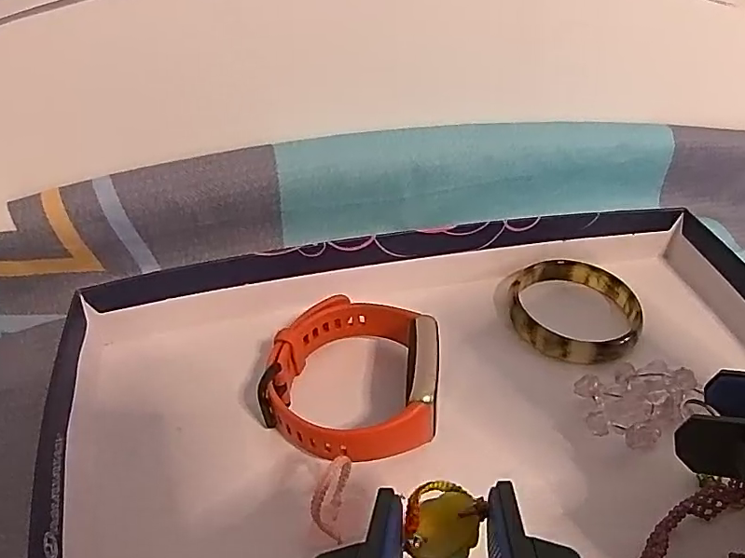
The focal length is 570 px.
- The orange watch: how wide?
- 0.059 m
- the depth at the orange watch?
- 0.218 m
